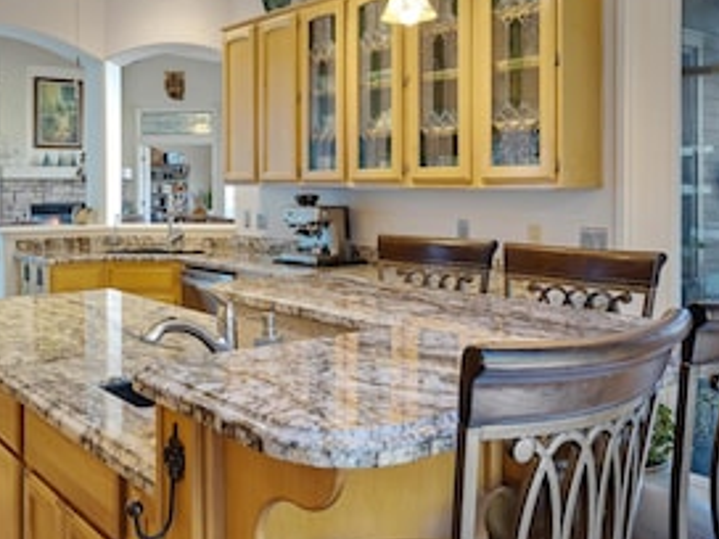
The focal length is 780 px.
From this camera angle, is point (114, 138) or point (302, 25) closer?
point (302, 25)

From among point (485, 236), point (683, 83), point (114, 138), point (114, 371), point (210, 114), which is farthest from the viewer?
point (210, 114)

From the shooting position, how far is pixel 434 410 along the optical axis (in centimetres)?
106

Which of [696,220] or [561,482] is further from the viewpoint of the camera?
[696,220]

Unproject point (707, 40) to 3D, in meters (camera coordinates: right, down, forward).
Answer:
(1.28, -0.87, 3.09)

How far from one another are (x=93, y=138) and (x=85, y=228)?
4.09 feet

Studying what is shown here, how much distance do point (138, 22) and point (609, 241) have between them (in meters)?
3.69

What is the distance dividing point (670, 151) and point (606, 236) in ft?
1.42

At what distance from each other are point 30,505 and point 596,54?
2737mm

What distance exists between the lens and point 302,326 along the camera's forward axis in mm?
2243

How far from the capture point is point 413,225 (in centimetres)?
429

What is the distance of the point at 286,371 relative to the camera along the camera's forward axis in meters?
1.24

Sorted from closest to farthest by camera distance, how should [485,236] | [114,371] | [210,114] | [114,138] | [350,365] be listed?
1. [350,365]
2. [114,371]
3. [485,236]
4. [114,138]
5. [210,114]

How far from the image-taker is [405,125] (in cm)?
383

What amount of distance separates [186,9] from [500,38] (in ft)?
9.46

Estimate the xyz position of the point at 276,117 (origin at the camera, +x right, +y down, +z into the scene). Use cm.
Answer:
(-51, -92, 460)

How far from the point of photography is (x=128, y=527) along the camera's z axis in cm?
141

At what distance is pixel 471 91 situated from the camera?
11.5 feet

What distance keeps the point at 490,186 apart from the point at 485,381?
8.78 ft

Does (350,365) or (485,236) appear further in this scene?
(485,236)

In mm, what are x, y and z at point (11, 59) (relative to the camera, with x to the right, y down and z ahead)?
(-4551, -2739, 9491)

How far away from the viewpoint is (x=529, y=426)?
38.5 inches

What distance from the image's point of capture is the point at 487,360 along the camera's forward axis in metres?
0.92
